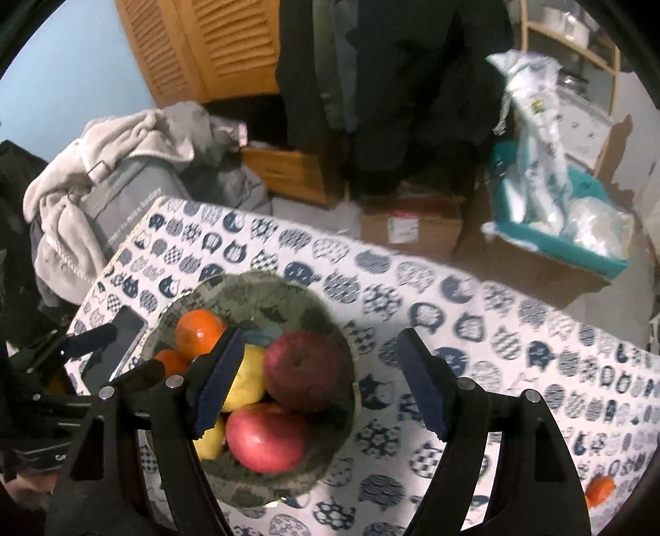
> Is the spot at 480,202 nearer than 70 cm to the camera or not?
yes
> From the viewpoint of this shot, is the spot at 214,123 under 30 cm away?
no
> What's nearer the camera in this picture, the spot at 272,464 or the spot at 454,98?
spot at 272,464
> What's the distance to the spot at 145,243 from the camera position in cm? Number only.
38.4
